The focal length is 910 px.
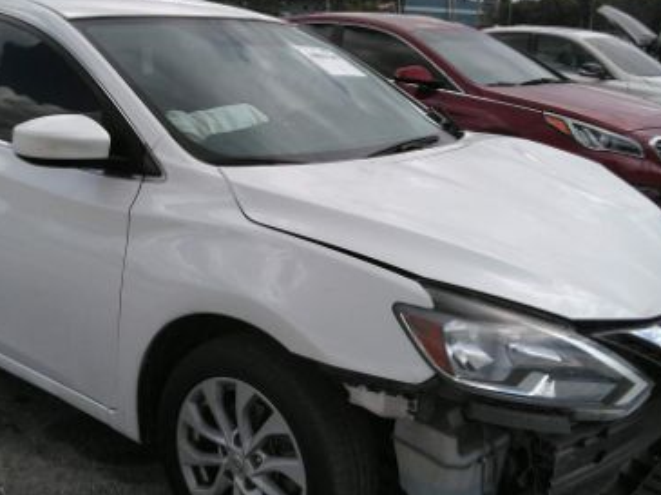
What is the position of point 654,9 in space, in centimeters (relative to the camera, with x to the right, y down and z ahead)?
(1439, -1059, 4192)

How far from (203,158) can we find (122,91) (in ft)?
1.25

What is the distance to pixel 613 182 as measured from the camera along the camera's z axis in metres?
3.33

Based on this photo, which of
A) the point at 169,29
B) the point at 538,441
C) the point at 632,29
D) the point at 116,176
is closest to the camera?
the point at 538,441

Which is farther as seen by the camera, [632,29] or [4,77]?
[632,29]

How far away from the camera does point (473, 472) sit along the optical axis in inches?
89.0

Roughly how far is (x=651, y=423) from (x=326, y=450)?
881 millimetres

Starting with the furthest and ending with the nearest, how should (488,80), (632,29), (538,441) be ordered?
(632,29) > (488,80) > (538,441)

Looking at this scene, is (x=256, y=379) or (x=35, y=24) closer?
(x=256, y=379)

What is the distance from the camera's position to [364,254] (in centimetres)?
228

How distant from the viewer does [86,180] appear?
2807 millimetres

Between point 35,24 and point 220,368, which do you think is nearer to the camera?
point 220,368

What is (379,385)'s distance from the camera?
2.19 meters

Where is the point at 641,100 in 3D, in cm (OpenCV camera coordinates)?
(255, -121, 772)

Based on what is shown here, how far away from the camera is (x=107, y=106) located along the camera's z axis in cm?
280

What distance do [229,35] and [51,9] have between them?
660mm

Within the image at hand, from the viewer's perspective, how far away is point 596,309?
7.43 feet

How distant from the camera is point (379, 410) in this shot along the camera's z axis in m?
2.23

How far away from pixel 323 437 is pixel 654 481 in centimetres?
102

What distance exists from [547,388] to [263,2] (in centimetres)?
5088

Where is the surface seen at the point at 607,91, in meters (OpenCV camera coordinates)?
(2.28, -1.29, 7.72)

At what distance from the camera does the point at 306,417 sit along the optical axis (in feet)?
7.58

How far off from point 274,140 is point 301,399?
94 centimetres
